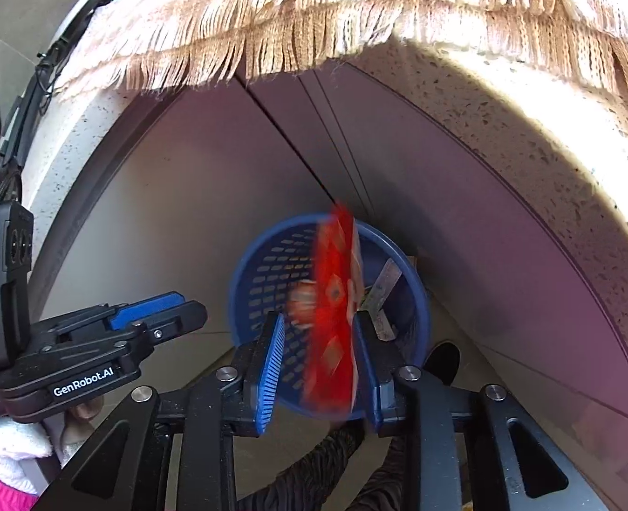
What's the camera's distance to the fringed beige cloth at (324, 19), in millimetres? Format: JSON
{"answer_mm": 74}
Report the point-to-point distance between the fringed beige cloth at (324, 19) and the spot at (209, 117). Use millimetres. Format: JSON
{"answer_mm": 199}
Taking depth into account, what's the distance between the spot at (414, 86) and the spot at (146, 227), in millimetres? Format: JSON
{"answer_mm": 309}
